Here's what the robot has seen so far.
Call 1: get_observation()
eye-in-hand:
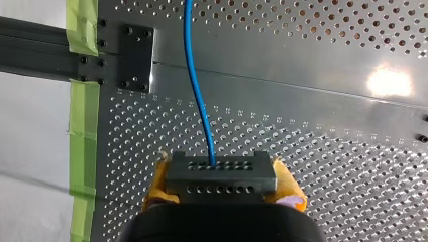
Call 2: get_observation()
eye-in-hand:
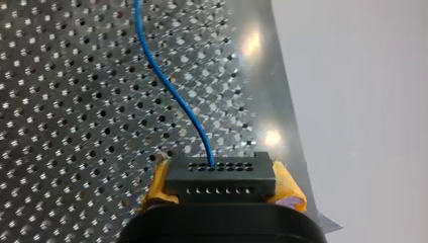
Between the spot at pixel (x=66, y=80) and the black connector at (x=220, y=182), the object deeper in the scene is the spot at pixel (x=66, y=80).
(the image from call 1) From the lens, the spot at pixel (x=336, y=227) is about 50 centimeters away.
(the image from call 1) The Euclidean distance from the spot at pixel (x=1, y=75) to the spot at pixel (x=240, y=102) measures 41 centimeters.
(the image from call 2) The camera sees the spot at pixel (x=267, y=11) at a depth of 35 centimeters.
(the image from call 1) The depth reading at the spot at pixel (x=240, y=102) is 47 centimeters.
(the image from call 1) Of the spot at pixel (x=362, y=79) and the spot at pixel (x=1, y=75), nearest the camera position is the spot at pixel (x=362, y=79).
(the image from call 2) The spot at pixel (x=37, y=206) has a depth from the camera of 32 centimeters.
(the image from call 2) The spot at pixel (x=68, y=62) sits 33 centimeters from the camera.
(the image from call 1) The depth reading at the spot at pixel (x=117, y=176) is 54 centimeters.
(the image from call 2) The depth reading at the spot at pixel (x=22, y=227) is 32 centimeters.
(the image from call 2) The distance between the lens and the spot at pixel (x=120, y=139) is 33 centimeters.
